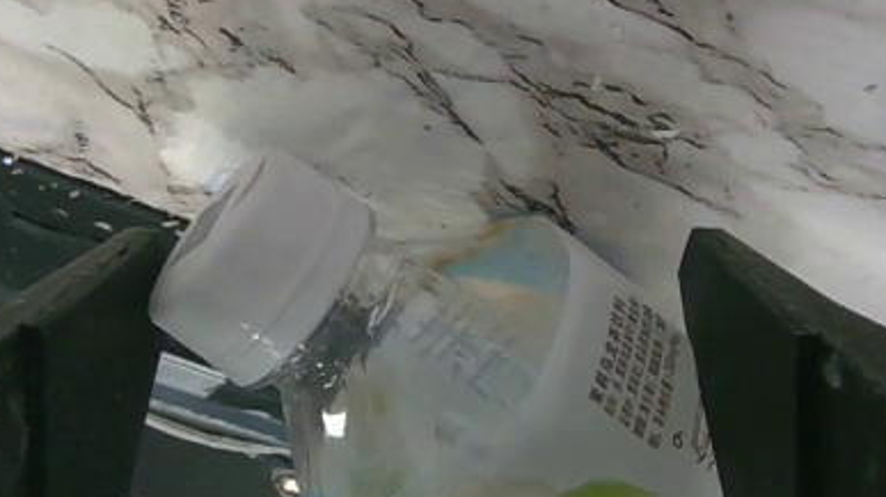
Operator: What's the white cap at (262, 262)'s width? Use inches.
Robot: 1.1
Operator: Find the distance between the white cap at (262, 262) and the camera. Use inches.
Robot: 5.0
